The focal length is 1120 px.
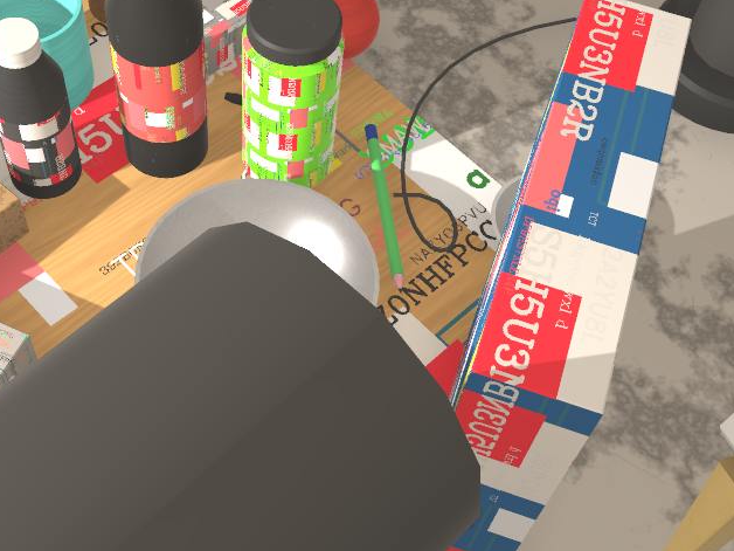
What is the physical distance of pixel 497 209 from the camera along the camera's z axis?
0.782 m

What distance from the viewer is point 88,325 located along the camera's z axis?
0.915ft

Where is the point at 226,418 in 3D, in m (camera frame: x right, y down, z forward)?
(-0.030, 0.031, 0.242)

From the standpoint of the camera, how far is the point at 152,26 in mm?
670

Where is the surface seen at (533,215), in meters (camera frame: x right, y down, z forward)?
(0.066, -0.024, 0.449)

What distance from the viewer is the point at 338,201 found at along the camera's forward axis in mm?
795

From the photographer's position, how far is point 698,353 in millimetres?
757

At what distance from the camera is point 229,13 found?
2.722 ft

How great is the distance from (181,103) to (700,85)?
386 millimetres

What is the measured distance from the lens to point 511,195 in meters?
0.794

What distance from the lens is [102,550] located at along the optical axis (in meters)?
0.224

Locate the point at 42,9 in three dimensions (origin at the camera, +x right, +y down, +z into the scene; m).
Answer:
(-0.239, -0.195, 0.820)

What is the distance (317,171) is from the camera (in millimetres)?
781
